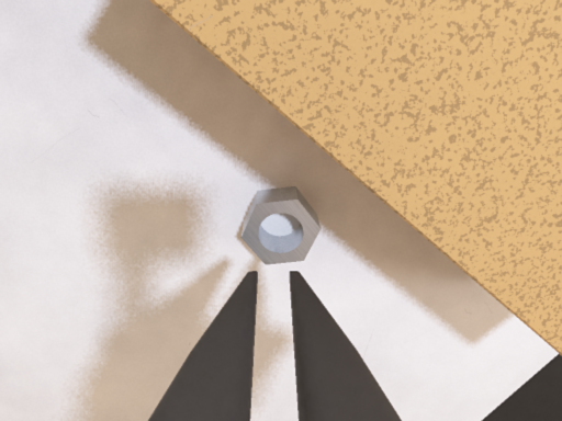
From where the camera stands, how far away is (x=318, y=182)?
0.182 meters

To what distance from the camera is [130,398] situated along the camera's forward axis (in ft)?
0.785

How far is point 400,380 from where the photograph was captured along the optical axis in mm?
238

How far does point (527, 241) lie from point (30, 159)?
201mm

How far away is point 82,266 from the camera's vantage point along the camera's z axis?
0.199 meters

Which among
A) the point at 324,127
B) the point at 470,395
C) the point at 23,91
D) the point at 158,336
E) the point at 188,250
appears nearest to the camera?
the point at 324,127

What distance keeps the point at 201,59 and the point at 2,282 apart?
0.523 feet

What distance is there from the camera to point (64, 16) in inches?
5.95

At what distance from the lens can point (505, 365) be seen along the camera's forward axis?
234 mm

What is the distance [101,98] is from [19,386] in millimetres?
191

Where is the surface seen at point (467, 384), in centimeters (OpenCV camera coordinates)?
(11.8, 11.1, 24.0)

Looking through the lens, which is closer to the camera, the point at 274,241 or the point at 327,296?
the point at 274,241

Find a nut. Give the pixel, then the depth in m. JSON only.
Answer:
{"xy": [280, 243], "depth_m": 0.186}

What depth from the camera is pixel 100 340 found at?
21.9 centimetres

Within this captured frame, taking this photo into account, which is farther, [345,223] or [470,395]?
[470,395]

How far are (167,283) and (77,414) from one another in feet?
0.404

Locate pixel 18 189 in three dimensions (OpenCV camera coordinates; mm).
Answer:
(-125, -10, 180)

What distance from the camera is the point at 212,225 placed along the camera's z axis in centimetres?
19.0
